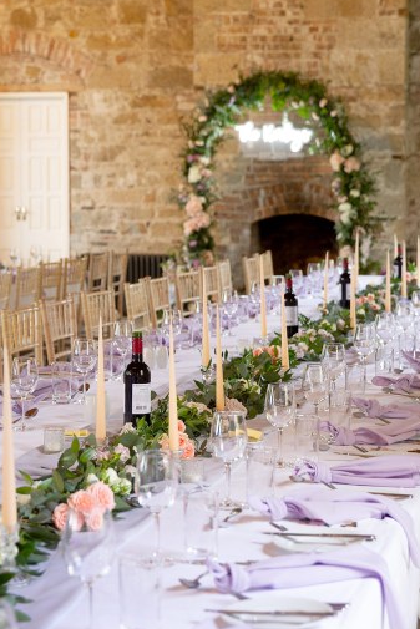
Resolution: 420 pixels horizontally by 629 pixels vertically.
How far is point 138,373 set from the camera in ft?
12.4

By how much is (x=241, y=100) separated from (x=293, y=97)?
21.7 inches

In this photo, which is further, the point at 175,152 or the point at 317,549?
the point at 175,152

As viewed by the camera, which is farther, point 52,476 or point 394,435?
point 394,435

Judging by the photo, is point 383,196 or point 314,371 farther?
point 383,196

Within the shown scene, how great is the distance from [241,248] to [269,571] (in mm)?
11484

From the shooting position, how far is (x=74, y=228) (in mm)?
14180

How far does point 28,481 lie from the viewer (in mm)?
2966

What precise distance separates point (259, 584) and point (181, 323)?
3.91m

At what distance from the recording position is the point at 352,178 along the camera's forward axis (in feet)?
41.9

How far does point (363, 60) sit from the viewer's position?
13041 millimetres

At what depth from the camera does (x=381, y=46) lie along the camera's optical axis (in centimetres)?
1301

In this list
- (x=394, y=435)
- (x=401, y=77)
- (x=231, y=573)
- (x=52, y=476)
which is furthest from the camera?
(x=401, y=77)

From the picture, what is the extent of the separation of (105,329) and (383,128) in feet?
17.1

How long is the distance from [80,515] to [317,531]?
80 centimetres

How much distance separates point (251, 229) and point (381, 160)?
1.73 metres

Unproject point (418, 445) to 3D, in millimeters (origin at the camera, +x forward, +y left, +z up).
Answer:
(3827, -645, -406)

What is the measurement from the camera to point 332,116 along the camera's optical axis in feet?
42.1

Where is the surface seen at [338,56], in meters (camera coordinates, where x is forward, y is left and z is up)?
(13.11, -1.36, 2.73)

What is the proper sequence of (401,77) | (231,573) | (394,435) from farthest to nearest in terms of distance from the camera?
(401,77), (394,435), (231,573)

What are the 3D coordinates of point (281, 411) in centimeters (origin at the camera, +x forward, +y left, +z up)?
(354, -20, -28)

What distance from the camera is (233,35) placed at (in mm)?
13260

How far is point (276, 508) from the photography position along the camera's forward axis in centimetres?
290
